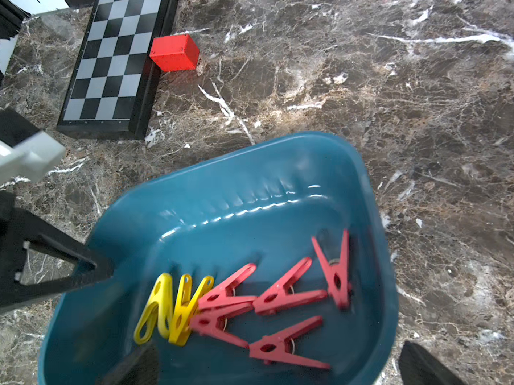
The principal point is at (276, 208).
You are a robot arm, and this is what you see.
1. position of the red peg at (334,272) wrt camera, x right, y up, z backward, units m?
(0.047, -0.044, -0.196)
